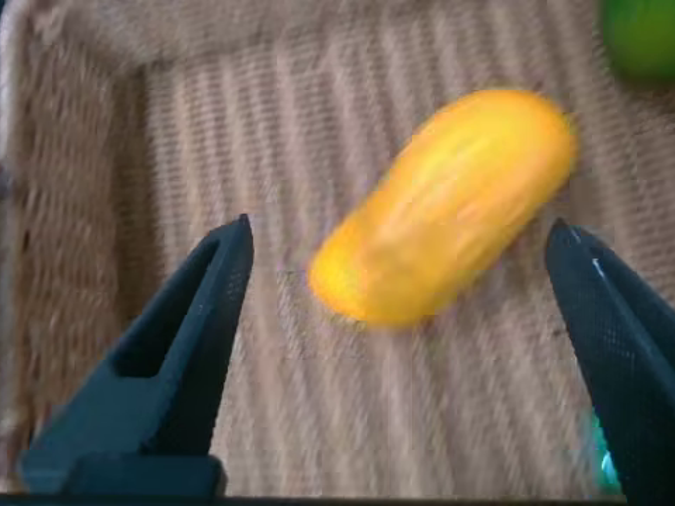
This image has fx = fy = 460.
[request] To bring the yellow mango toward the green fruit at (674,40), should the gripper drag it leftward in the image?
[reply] no
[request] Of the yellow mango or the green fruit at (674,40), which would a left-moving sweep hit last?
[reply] the yellow mango
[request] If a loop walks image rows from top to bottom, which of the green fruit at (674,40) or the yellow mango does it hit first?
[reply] the green fruit
